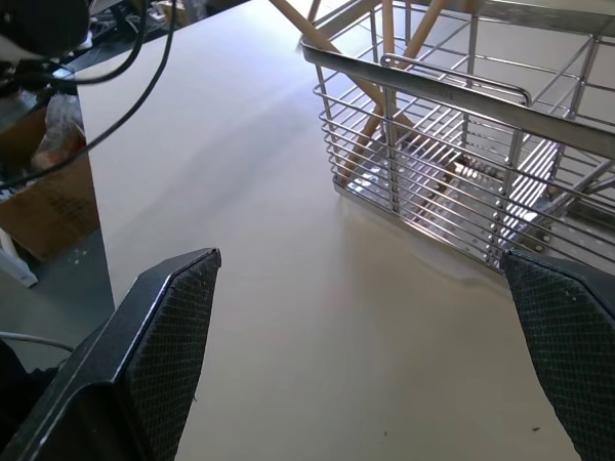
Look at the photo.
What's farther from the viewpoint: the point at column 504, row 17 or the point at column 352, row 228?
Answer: The point at column 352, row 228.
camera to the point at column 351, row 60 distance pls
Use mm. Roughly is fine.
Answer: ~224 mm.
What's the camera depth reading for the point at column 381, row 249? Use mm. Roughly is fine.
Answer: ~311 mm.
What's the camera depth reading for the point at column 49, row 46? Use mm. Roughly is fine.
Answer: ~245 mm.
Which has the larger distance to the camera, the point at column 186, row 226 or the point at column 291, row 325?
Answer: The point at column 186, row 226.
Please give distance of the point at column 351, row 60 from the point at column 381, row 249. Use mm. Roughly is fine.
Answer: ~143 mm.
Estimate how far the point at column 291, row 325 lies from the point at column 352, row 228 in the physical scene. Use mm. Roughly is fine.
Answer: ~95 mm.
